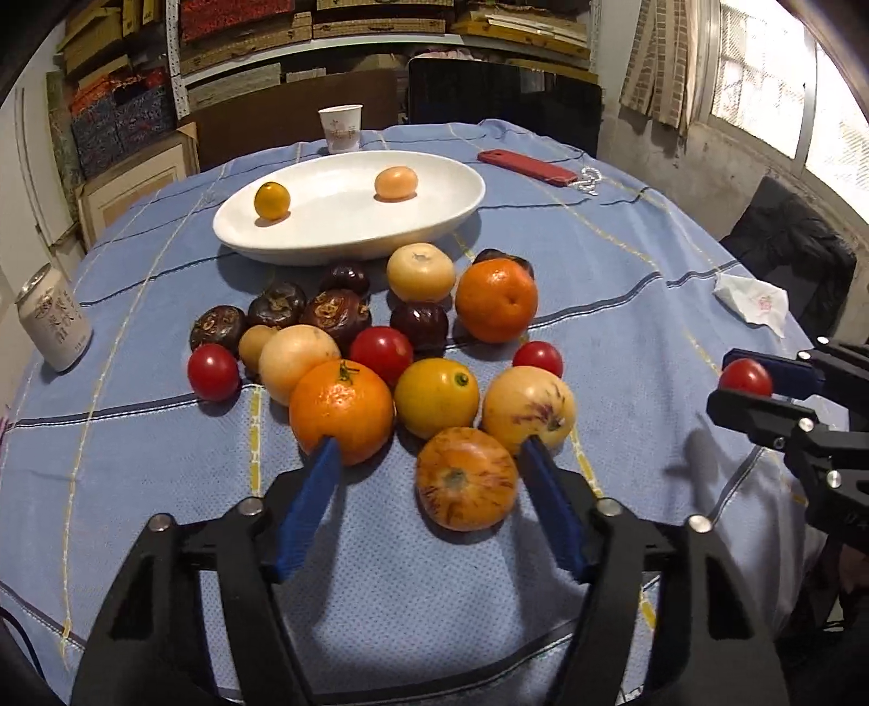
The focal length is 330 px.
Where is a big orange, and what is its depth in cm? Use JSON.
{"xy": [342, 401], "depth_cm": 12.4}
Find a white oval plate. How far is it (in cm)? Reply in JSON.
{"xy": [336, 219], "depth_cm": 28.3}
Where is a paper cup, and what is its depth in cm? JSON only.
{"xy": [342, 121], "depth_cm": 42.3}
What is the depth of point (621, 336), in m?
0.200
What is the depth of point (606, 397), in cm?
16.7
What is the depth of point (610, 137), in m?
1.285
